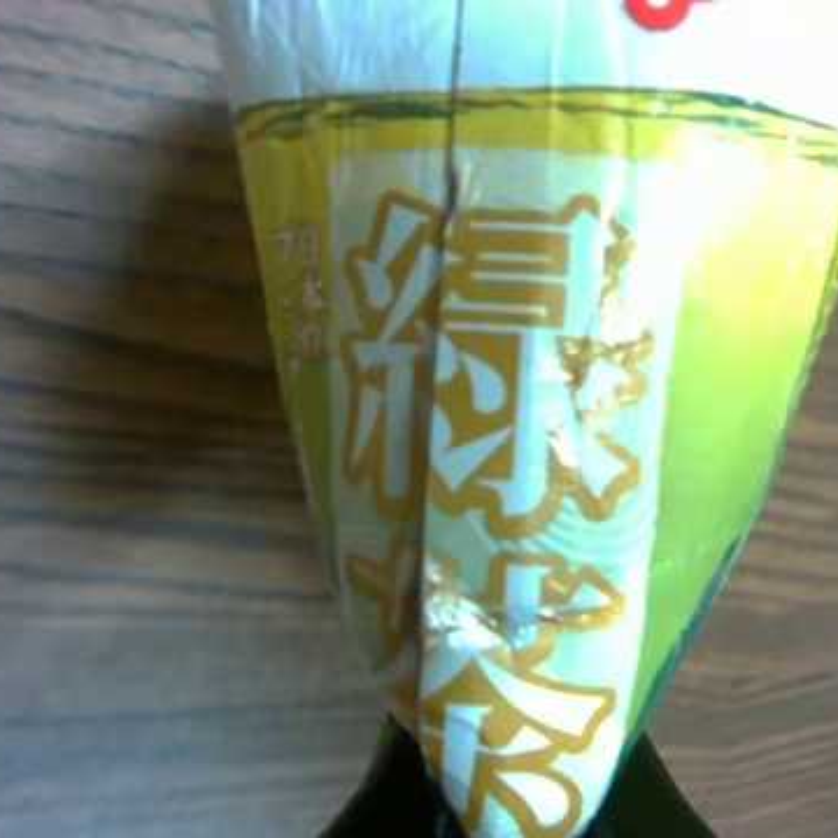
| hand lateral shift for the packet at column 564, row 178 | right: 0.4 cm |
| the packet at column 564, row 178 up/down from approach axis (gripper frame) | up: 6.4 cm |
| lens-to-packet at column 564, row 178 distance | 5.6 cm |
